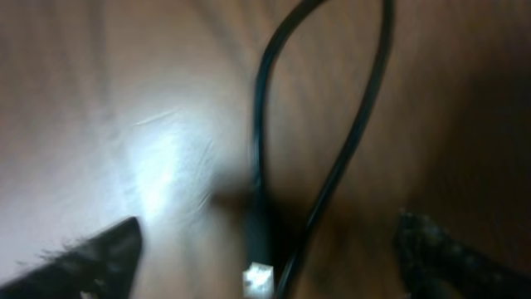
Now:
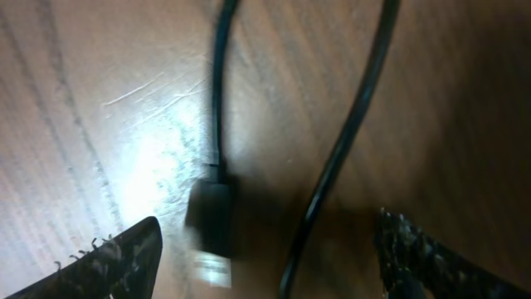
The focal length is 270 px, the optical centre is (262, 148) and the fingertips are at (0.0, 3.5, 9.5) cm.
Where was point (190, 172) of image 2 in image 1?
[206, 186]
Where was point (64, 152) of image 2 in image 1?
[98, 162]
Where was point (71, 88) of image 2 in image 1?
[112, 108]
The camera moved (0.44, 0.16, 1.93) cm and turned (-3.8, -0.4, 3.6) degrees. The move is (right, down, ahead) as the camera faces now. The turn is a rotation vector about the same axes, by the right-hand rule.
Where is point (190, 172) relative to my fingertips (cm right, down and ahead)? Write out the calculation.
In image 1: (206, 186)
Lens distortion: small
With the camera's turn undone = (206, 186) rotated by (3.8, 0.4, -3.6) degrees = (210, 171)
Disparity in x = 210 − 190 = 20 px
Pixels from centre = 210 − 262 = -52 px
Depth = (focal length × move right − pixels from centre × move ahead) / disparity = (270 × 0.44 − (-52) × 1.93) / 20 = (118.8 − (-100.36)) / 20 = 219.16 / 20 = 11.0 cm
Right of the camera = (x − centre x) × depth / focal length = (190 − 262) × 11.0 / 270 = -2.9 cm
Down from the camera = (y − centre y) × depth / focal length = (172 − 148) × 11.0 / 270 = 1.0 cm
From the fingertips = (right, down, depth) − fingertips = (-2.9, 1.0, 11.0) − (0.0, 3.5, 9.5) = (-2.9, -2.5, 1.5) cm
Between the fingers? no
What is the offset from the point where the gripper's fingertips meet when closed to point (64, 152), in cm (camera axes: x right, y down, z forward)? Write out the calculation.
In image 1: (98, 162)
Lens distortion: small
With the camera's turn undone = (98, 162) rotated by (3.8, 0.4, -3.6) degrees = (102, 154)
Disparity in x = 102 − 64 = 38 px
Pixels from centre = 102 − 262 = -160 px
Depth = (focal length × move right − pixels from centre × move ahead) / disparity = (270 × 0.44 − (-160) × 1.93) / 38 = (118.8 − (-308.8)) / 38 = 427.6 / 38 = 11.3 cm
Right of the camera = (x − centre x) × depth / focal length = (64 − 262) × 11.3 / 270 = -8.3 cm
Down from the camera = (y − centre y) × depth / focal length = (152 − 148) × 11.3 / 270 = 0.2 cm
From the fingertips = (right, down, depth) − fingertips = (-8.3, 0.2, 11.3) − (0.0, 3.5, 9.5) = (-8.3, -3.3, 1.8) cm
Between the fingers? no
